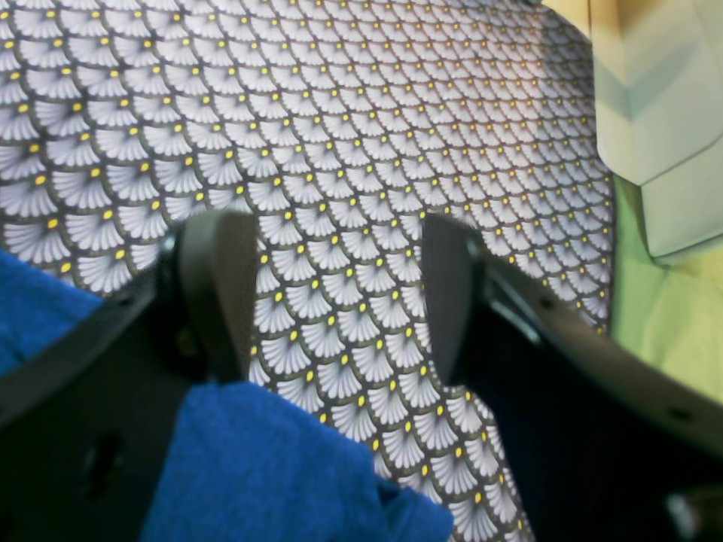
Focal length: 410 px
The surface at (636, 80) is at a depth of 600 mm.
Looking at the shirt at (276, 466) and the surface at (281, 231), what sits nearer the lens is the shirt at (276, 466).
Comparing how far the surface at (202, 399) and the surface at (476, 260) are from the camera, the nearer is the surface at (476, 260).
Checking the surface at (229, 417) against the surface at (109, 393), the farther from the camera turns out to be the surface at (229, 417).
The photo places the surface at (343, 162) at a depth of 333 mm.
Straight-line distance, the shirt at (276, 466) to the surface at (109, 393): 184 mm.
